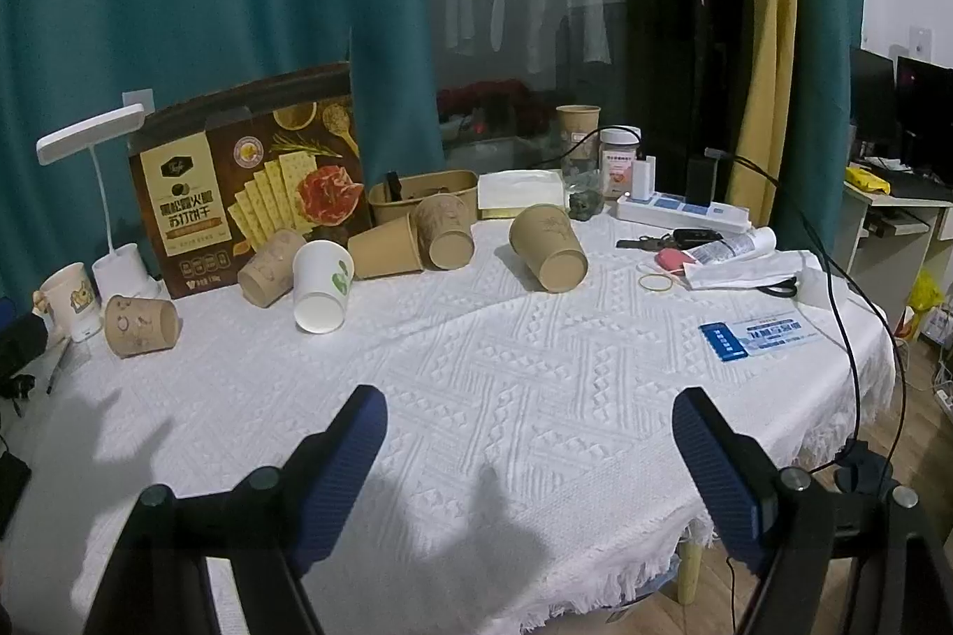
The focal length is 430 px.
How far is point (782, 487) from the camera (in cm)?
6.6
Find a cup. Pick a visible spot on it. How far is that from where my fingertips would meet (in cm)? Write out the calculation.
Where the fingertips would meet: at (531, 391), depth ~ 12.9 cm
Cup: at (541, 236), depth ~ 44.5 cm
Forward = object depth - fingertip depth = 44.5 - 12.9 = 31.6 cm
Right of the fingertips ~ 1.3 cm
Down from the fingertips ~ -7.5 cm
Straight-line distance = sqrt(forward**2 + right**2 + down**2) = sqrt(31.6**2 + 1.3**2 + (-7.5)**2) = 32.5 cm
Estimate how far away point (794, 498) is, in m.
0.062
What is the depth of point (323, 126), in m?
0.469
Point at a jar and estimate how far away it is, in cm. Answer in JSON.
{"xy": [619, 141], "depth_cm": 63.3}
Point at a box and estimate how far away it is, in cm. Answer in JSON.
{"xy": [231, 166], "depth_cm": 43.3}
